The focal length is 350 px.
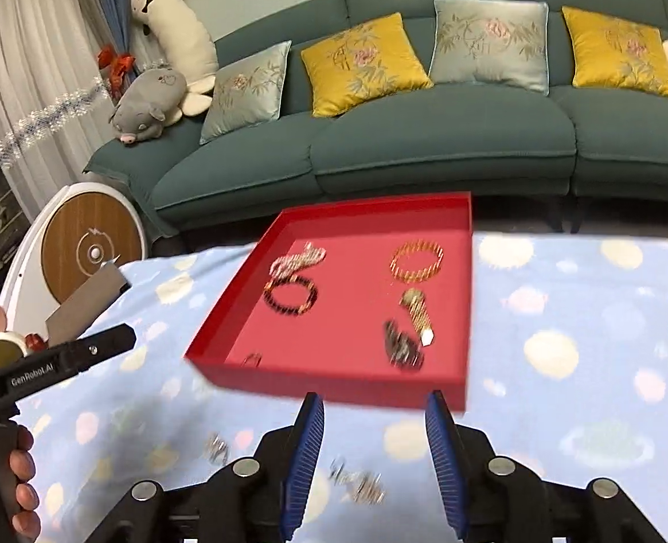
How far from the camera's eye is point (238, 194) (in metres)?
1.070

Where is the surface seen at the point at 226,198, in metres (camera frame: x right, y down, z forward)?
(-0.350, -0.241, 1.093)

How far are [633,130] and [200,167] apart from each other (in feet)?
4.331

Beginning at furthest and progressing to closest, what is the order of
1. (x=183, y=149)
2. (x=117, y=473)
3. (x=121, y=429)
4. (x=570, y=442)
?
(x=183, y=149), (x=121, y=429), (x=117, y=473), (x=570, y=442)

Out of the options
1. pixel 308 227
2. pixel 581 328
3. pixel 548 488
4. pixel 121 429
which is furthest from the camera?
pixel 308 227

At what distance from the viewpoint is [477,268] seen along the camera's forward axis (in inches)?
13.37

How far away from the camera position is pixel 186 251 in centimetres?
149.8

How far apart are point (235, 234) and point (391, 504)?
1.430 m

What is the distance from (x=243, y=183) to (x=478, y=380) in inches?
37.84

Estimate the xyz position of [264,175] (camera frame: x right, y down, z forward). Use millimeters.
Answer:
(-209, -286, 1014)

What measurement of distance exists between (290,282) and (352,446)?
0.722 feet

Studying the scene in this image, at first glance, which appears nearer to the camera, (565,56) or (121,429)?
(121,429)

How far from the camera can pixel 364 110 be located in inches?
40.19

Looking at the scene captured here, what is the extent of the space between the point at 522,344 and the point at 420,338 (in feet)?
0.288

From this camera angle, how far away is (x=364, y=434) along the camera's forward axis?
238 mm

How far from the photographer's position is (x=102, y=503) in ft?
0.778

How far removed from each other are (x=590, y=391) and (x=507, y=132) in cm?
72.1

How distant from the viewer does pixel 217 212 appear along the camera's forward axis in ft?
3.920

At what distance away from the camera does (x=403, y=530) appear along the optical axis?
0.571 feet

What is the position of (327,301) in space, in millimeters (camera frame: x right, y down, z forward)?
(-7, 31, 369)

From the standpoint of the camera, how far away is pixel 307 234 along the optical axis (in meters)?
0.468

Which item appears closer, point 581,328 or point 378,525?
point 378,525

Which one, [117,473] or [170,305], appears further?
[170,305]
